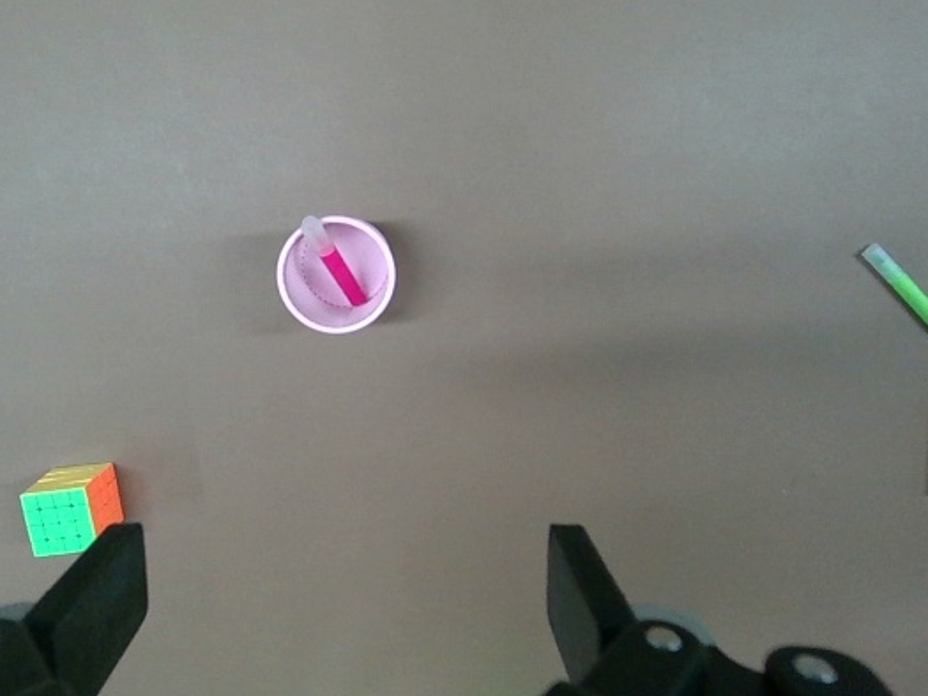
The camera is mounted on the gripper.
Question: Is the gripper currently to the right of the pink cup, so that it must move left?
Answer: Yep.

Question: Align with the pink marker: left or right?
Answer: Left.

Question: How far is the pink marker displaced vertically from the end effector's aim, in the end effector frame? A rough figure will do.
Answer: Up 80 millimeters.

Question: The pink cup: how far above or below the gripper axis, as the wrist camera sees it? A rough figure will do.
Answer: Up 34 millimeters.

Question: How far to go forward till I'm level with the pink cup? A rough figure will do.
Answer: Around 438 millimeters.

